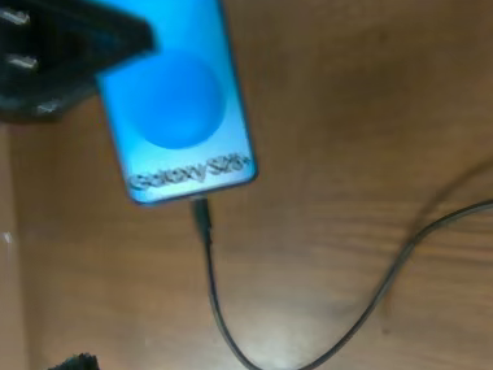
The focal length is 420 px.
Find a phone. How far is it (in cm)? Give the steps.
Position in the image: (171, 96)
Edges: (106, 102), (233, 74)
Apparent size = sqrt((233 - 106)**2 + (102 - 74)**2) = 130 px
True size ~ 7.6 cm
Depth = focal length * true size / apparent size = 420 * 7.6 / 130 = 24.6 cm
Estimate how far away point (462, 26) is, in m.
0.26
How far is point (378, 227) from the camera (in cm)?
30.5
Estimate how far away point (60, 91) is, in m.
0.23
